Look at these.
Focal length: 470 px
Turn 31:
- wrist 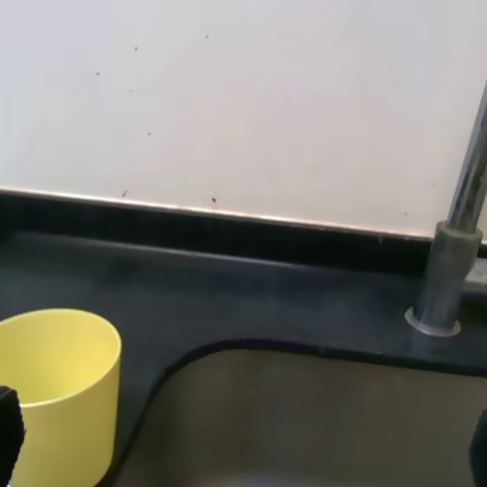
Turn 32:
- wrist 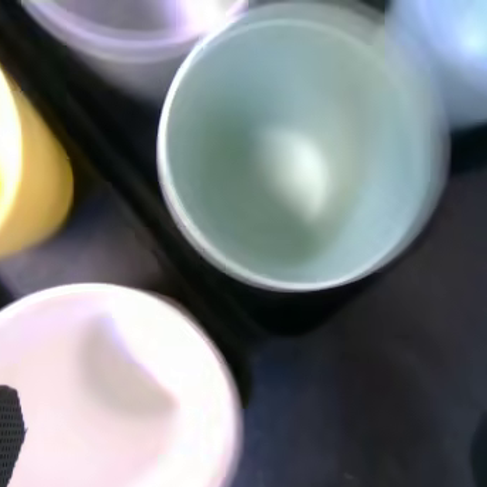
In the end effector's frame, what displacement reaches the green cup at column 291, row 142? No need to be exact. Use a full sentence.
My fingers reach the green cup at column 291, row 142 once I move 2 cm right, 2 cm up and 14 cm forward.
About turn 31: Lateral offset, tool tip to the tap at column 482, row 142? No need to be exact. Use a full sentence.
In the left-right direction, the tap at column 482, row 142 is displaced from the claw by 17 cm right.
